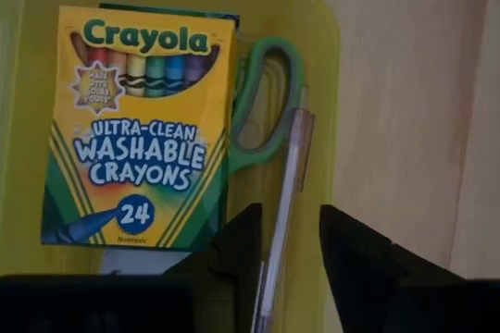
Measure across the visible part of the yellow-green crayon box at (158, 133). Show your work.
Real span: about 7.1 cm
Edge pixels: (52, 124), (226, 139)
Span in pixels = sqrt((226 - 52)^2 + (139 - 124)^2) = 175 px
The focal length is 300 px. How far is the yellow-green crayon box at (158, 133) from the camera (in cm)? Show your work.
Depth = focal length * real span / span in pixels = 300 * 7.1 / 175 = 12.2 cm
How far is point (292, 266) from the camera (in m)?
0.166
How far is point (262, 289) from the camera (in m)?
0.153
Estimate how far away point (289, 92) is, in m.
0.166
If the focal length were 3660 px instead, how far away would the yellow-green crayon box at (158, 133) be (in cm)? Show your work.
Depth = focal length * real span / span in pixels = 3660 * 7.1 / 175 = 148.5 cm
